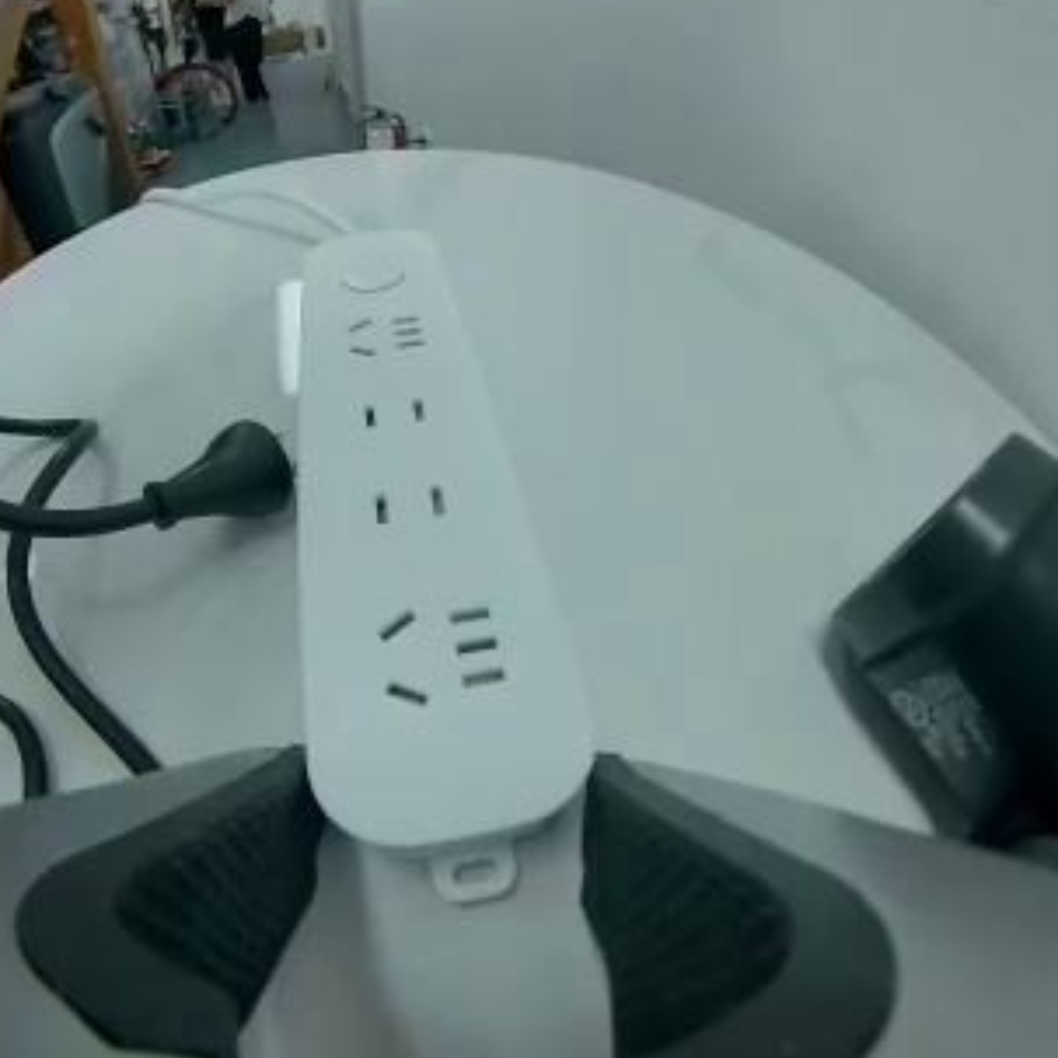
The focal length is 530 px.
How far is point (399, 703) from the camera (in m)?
0.09
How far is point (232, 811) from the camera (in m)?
0.07
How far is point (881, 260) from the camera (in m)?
0.27
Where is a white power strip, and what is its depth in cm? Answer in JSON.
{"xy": [448, 731], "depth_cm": 8.5}
